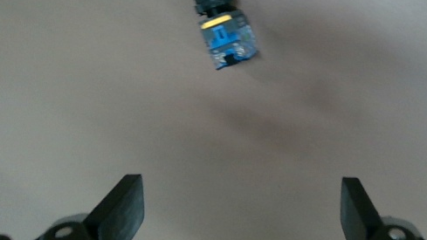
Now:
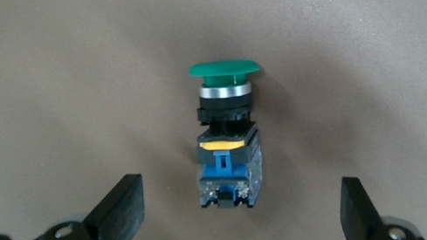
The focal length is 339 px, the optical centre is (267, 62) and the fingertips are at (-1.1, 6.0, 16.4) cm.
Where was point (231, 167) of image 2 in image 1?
[227, 36]
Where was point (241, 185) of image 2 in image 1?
[238, 47]
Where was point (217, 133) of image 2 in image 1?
[211, 16]
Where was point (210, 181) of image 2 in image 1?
[216, 49]
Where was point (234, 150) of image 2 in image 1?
[224, 23]
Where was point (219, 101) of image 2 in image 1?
out of view
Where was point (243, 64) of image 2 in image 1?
out of view
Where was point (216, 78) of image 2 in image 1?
out of view
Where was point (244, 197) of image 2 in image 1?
[243, 56]
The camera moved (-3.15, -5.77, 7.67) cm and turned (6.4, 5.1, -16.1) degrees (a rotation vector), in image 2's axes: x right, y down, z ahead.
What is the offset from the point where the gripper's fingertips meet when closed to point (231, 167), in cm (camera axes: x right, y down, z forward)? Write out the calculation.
In image 1: (227, 36)
Lens distortion: small
With the camera's turn undone = (227, 36) rotated by (-6.4, -5.1, 16.1) degrees = (200, 59)
Shift in y = 59 - 167 = -108 px
Pixels from centre = 59 - 62 = -3 px
Depth = (focal length · move down - pixels from centre · move ahead) / shift = (339 · (-5.77) - (-3) · 7.67) / (-108) = (-1956.03 - (-23.01)) / (-108) = -1933.02 / (-108) = 17.9 cm
Right of the camera = (x - centre x) · depth / focal length = (231 - 267) · 17.9 / 339 = -1.9 cm
Down from the camera = (y - centre y) · depth / focal length = (167 - 62) · 17.9 / 339 = 5.5 cm
From the fingertips = (right, down, depth) - fingertips = (-1.9, 5.5, 17.9) - (-1.1, 6.0, 16.4) = (-0.8, -0.5, 1.5) cm
Between the fingers? no
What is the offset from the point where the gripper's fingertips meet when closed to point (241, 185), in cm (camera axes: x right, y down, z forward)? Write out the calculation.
In image 1: (238, 47)
Lens distortion: small
With the camera's turn undone = (238, 47) rotated by (-6.4, -5.1, 16.1) degrees = (208, 73)
Shift in y = 73 - 185 = -112 px
Pixels from centre = 73 - 62 = 11 px
Depth = (focal length · move down - pixels from centre · move ahead) / shift = (339 · (-5.77) - 11 · 7.67) / (-112) = (-1956.03 - 84.37) / (-112) = -2040.4 / (-112) = 18.2 cm
Right of the camera = (x - centre x) · depth / focal length = (241 - 267) · 18.2 / 339 = -1.4 cm
Down from the camera = (y - centre y) · depth / focal length = (185 - 62) · 18.2 / 339 = 6.6 cm
From the fingertips = (right, down, depth) - fingertips = (-1.4, 6.6, 18.2) - (-1.1, 6.0, 16.4) = (-0.3, 0.6, 1.8) cm
Between the fingers? no
